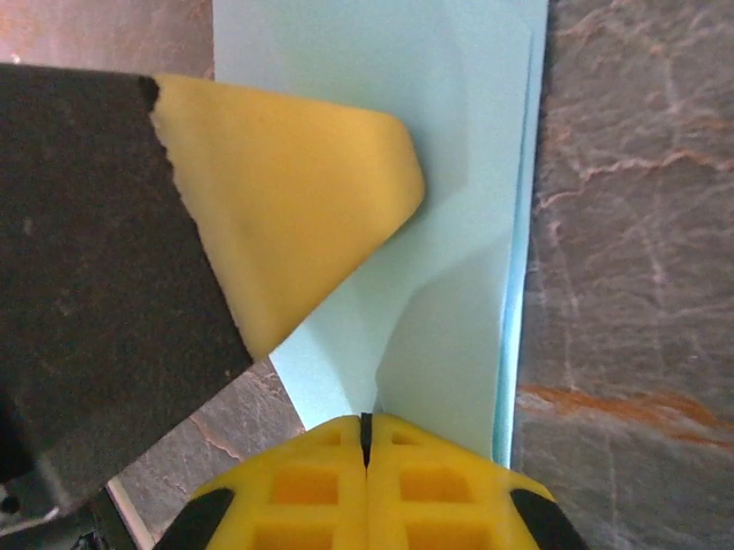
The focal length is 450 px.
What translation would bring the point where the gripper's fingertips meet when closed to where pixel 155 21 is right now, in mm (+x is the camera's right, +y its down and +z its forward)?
(-72, -118, 54)

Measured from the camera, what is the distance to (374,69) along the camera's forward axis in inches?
3.19

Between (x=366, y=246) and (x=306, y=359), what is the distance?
0.178 feet

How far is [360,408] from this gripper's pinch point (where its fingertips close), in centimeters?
0.8

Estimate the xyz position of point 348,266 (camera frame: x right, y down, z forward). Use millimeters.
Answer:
(-3, -1, 62)

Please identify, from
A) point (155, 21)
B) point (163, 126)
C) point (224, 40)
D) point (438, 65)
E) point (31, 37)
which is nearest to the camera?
point (163, 126)

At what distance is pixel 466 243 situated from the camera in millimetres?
73

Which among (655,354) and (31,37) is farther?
(31,37)

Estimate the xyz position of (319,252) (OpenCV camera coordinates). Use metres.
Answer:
(-0.007, -0.002, 0.059)

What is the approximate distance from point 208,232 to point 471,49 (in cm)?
4.7

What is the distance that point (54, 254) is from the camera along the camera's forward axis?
42 mm

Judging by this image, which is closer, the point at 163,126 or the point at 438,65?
the point at 163,126

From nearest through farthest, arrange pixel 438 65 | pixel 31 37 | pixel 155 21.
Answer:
pixel 438 65
pixel 155 21
pixel 31 37

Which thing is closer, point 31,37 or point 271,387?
point 271,387

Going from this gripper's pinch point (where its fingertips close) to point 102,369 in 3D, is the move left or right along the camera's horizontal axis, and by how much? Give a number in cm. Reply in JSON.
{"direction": "left", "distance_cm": 2.7}

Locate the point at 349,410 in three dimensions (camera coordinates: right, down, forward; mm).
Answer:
(-5, 32, 102)

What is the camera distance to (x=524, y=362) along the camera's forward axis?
69mm

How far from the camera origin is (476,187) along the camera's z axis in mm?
70

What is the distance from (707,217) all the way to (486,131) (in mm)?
31

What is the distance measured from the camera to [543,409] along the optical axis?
68mm

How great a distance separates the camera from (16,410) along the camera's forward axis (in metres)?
0.04

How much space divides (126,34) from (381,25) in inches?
5.37

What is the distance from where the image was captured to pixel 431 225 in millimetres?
77

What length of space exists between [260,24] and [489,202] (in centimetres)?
7.4

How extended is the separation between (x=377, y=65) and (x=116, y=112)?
1.94 inches

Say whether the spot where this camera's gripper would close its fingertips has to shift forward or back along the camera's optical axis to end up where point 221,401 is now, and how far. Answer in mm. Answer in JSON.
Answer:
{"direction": "forward", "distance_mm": 58}

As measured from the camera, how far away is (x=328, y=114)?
0.201 feet
